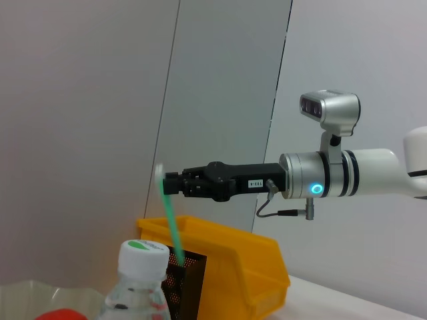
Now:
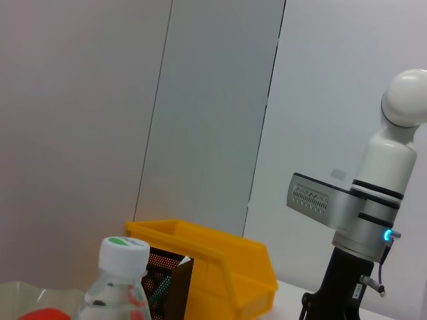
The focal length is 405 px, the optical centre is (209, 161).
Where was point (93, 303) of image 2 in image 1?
[115, 307]
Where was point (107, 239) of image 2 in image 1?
[126, 243]
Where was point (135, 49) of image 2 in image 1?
[144, 45]
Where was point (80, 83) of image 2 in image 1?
[89, 81]
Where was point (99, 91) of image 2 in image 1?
[109, 89]
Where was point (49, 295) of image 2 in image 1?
[63, 294]
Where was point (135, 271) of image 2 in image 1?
[155, 275]
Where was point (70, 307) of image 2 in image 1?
[84, 305]
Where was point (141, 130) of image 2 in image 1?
[150, 127]
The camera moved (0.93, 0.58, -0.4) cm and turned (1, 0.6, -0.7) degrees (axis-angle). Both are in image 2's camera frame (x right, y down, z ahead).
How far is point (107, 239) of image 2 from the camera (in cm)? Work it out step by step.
Match in image 1: (126, 243)
Lens distortion: small
Without the rotation = (126, 243) rotated by (-1, -0.6, 0.7) degrees = (120, 250)
Parallax in x = 120 - 107 = 13 px
Pixels from centre = 120 - 209 = -89 px
Depth = (focal length · move right - pixels from centre · move ahead) / parallax = (405 · 0.93 - (-89) · (-0.4)) / 13 = (376.65 - 35.6) / 13 = 341.05 / 13 = 26.2 cm
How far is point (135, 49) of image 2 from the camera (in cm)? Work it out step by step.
Match in image 1: (144, 45)
Lens distortion: small
Without the rotation = (144, 45) rotated by (-1, -0.6, 0.7) degrees = (141, 52)
Parallax in x = 141 - 135 = 6 px, too small to triangulate
Depth ≈ 58.7 cm
